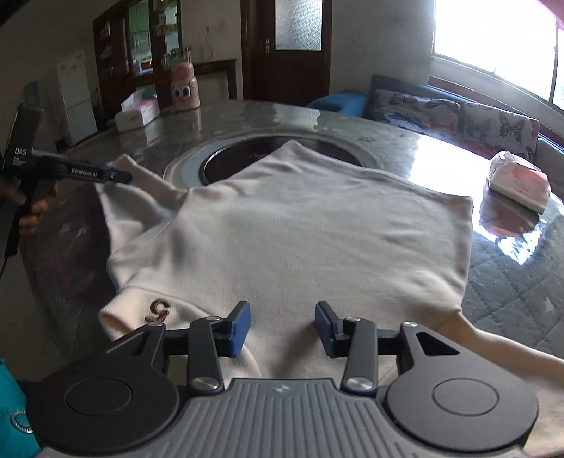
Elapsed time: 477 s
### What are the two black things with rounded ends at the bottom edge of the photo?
They are the jaws of the gripper.

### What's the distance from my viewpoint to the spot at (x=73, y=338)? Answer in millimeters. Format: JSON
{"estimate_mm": 145}

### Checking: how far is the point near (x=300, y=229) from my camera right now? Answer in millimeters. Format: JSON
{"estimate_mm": 238}

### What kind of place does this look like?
A room inside a home

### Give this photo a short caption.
Pale cloth spread over a table

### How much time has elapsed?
477 s

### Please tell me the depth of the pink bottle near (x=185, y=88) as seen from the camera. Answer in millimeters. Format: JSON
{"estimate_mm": 610}

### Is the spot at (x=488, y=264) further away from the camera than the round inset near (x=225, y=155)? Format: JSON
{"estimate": false}

